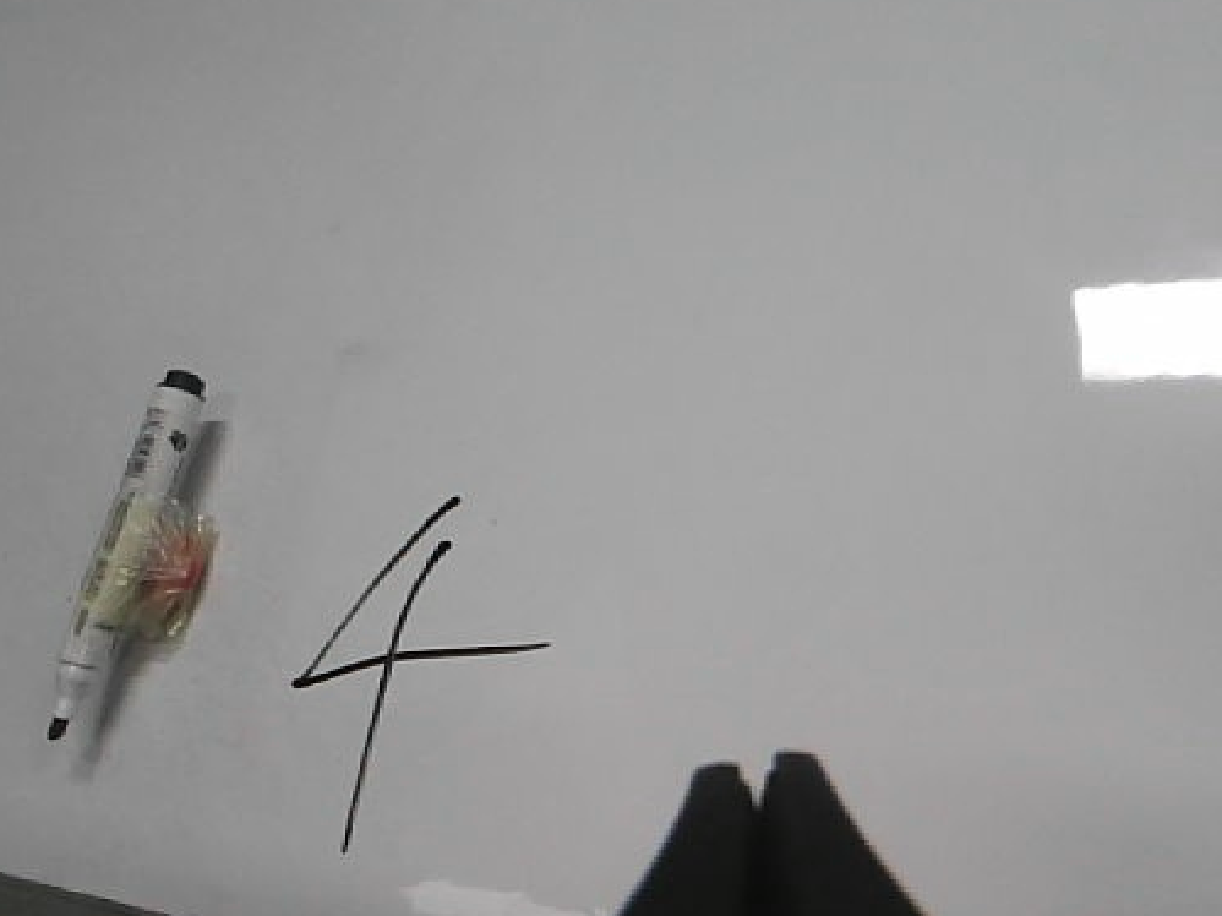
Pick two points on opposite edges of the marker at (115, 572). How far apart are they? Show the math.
Actual size ≈ 13.3 cm
Edge pixels: (54, 737), (190, 372)
Size in the image = sqrt((190 - 54)^2 + (737 - 372)^2) = 390 px
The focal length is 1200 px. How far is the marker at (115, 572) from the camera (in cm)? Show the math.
Distance = focal length * actual size / size in the image = 1200 * 13.3 / 390 = 40.9 cm
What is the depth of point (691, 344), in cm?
37.5
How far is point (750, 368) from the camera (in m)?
0.363
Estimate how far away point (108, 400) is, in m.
0.491
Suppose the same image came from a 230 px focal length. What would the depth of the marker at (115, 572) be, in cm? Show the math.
Distance = focal length * actual size / size in the image = 230 * 13.3 / 390 = 7.8 cm
